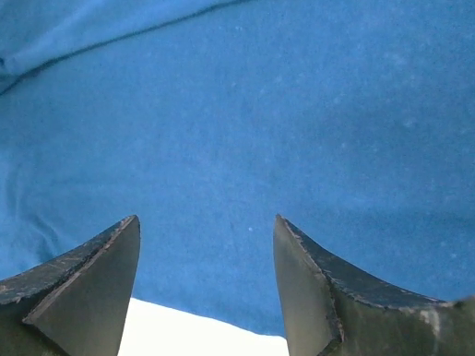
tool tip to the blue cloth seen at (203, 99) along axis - 12.1 cm
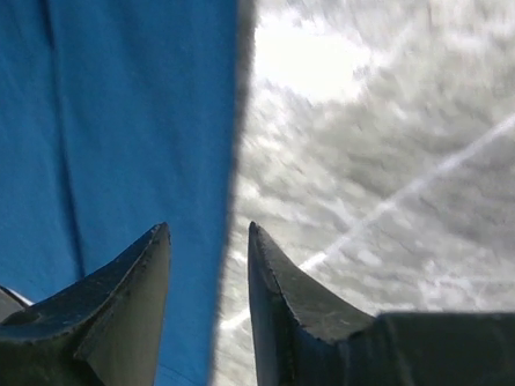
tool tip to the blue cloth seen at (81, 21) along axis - 10.5 cm
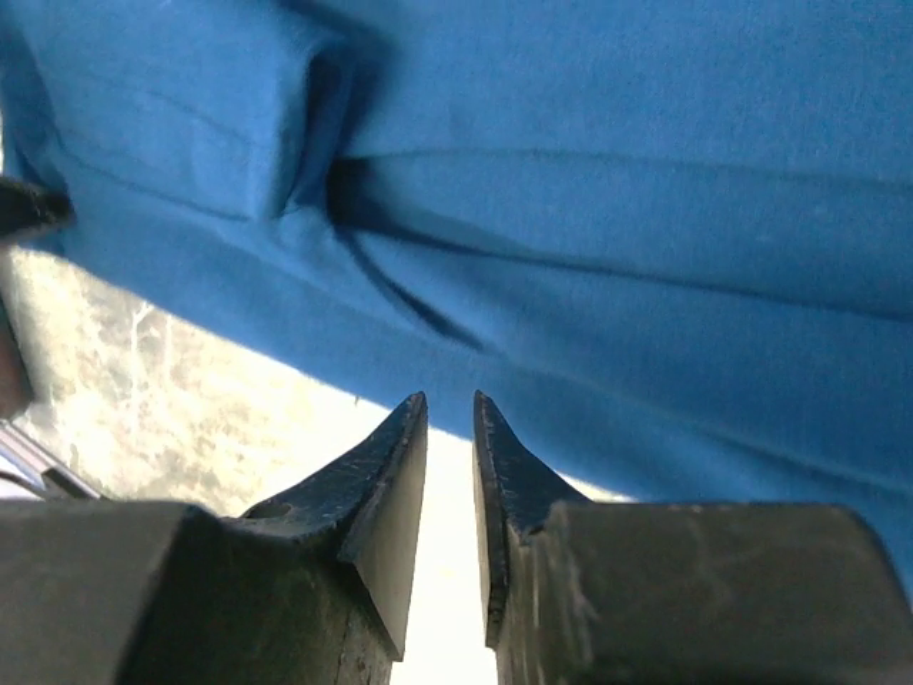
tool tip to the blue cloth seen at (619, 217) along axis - 3.6 cm
